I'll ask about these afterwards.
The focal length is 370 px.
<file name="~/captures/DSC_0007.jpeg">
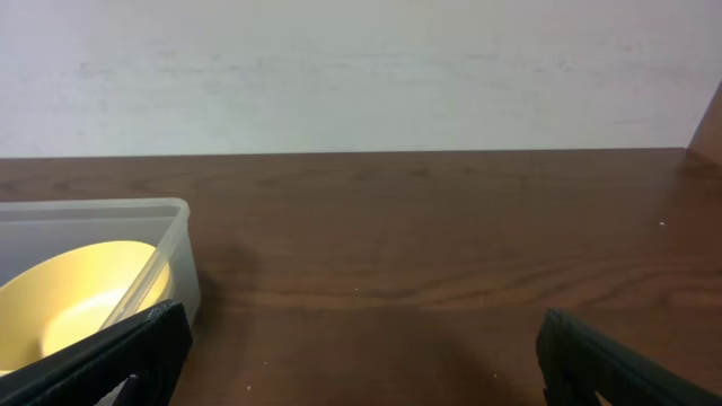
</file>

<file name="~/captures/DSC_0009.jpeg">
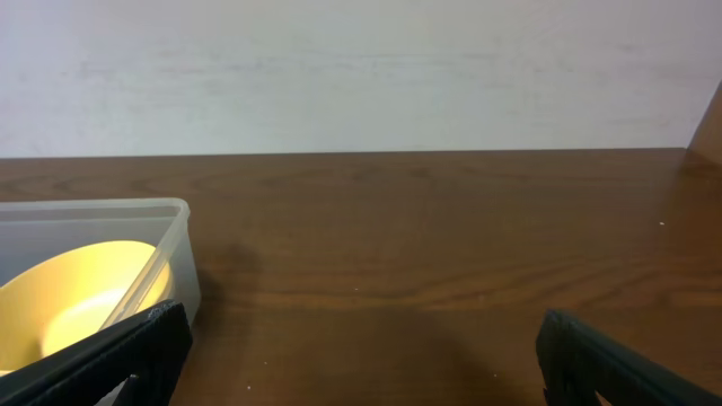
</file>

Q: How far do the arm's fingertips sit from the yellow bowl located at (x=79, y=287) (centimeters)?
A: 30 centimeters in a straight line.
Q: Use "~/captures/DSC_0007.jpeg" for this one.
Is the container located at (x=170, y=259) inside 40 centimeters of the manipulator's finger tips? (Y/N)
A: Y
